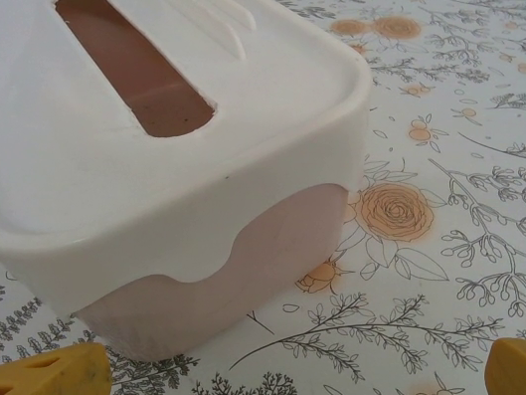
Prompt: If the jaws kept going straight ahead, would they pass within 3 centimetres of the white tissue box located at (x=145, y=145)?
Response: no

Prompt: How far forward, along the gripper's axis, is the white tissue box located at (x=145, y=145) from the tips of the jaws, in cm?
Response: approx. 4.3 centimetres

